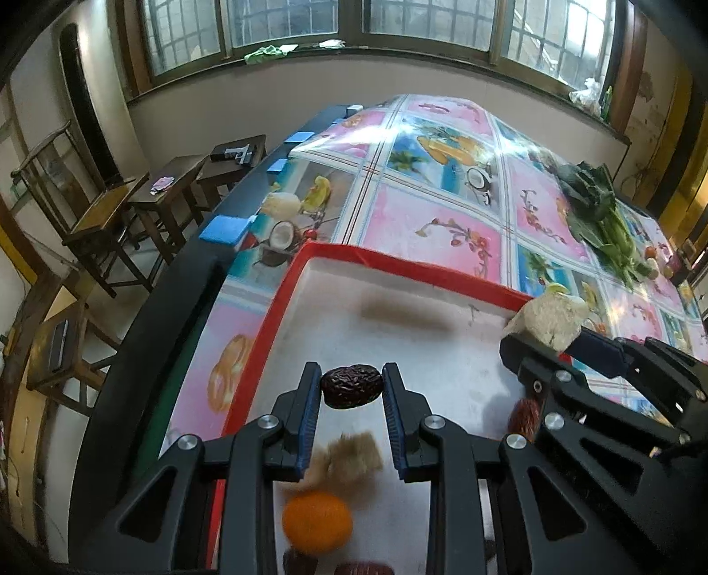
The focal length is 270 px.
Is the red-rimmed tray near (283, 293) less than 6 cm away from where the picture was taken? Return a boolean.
False
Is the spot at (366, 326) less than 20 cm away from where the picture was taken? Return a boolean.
True
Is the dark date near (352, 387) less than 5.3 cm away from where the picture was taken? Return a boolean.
False
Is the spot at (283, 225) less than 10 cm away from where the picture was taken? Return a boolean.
False
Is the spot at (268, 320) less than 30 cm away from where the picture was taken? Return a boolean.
True
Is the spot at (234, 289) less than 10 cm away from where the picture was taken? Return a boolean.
False
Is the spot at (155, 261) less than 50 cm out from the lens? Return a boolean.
False
